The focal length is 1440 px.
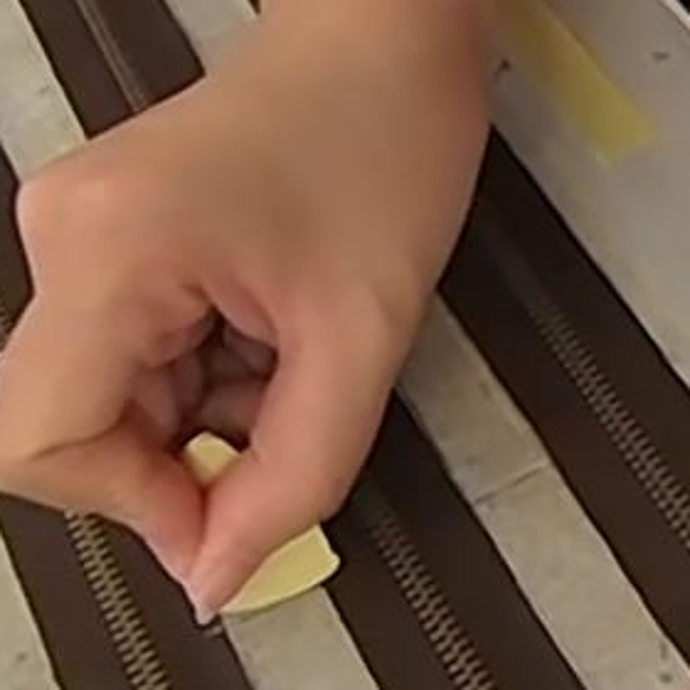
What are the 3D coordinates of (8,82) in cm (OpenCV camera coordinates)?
(-8.2, -6.5, 36.3)

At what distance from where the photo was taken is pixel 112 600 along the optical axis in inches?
11.07

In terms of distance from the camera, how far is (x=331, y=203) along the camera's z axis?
255 millimetres

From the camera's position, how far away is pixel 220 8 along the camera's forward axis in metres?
0.37

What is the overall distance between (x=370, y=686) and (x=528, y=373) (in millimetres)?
73

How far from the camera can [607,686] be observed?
0.863ft

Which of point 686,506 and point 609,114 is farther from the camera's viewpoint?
point 609,114

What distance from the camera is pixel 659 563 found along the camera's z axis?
0.27 metres

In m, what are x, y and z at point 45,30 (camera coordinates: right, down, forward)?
(-0.075, -0.079, 0.371)

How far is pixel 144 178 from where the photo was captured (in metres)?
0.24

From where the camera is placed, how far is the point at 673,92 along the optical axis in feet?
1.09

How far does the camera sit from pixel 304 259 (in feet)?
0.83

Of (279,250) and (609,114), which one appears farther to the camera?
(609,114)

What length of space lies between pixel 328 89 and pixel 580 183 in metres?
0.09

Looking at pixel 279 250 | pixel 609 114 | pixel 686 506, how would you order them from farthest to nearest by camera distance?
pixel 609 114 > pixel 686 506 > pixel 279 250

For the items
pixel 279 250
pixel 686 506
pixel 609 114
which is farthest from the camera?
pixel 609 114

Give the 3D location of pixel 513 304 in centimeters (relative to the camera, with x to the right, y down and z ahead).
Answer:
(3.6, -0.9, 30.6)

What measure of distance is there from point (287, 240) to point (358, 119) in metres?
0.03

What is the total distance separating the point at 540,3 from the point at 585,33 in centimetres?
1.3

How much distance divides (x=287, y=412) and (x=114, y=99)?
0.434 feet

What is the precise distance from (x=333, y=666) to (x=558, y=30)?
0.16m

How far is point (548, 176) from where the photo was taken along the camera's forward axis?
0.33m
